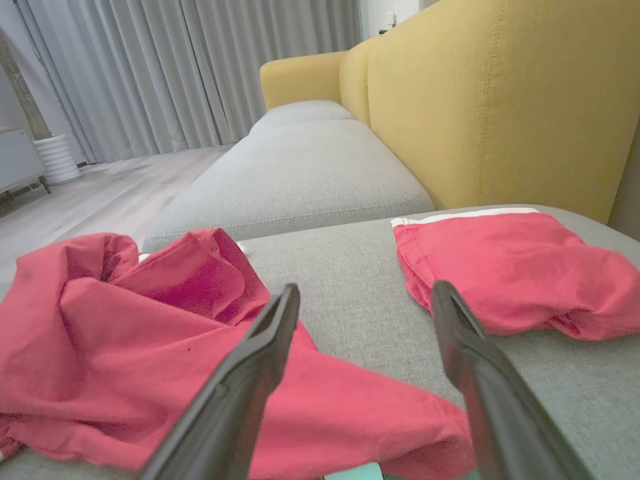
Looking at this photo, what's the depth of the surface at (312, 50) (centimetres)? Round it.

Roughly 329 cm

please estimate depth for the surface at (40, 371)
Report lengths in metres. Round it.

Roughly 0.19 m

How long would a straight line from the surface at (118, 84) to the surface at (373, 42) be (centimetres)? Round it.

Roughly 294 cm

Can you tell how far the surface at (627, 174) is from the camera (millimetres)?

Roughly 534 mm

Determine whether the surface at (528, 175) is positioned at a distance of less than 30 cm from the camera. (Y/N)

N

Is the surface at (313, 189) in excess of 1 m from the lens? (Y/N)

N

